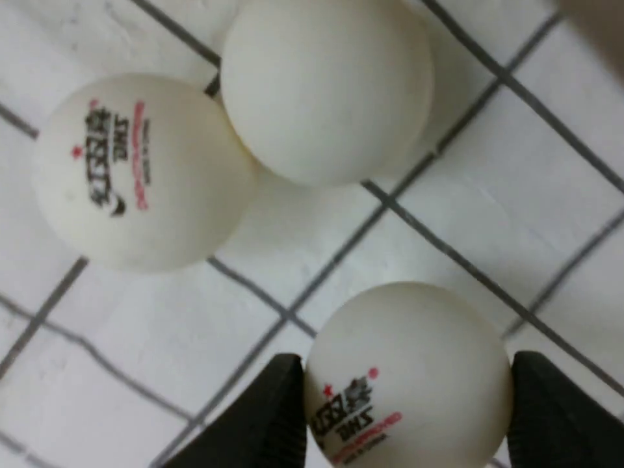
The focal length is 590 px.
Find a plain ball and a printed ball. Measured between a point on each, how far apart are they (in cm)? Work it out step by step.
Plain ball: at (324, 91), depth ≈ 10.2 cm
Printed ball: at (139, 173), depth ≈ 10.1 cm
Offset across the image ≈ 3.5 cm
Depth offset = 10.2 - 10.1 = 0.1 cm
Straight-line distance = √(offset across the image² + depth offset²) = √(3.5² + 0.1²) = 3.5 cm
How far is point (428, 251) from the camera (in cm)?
15.0
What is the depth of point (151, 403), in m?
0.160
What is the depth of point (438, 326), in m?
0.101
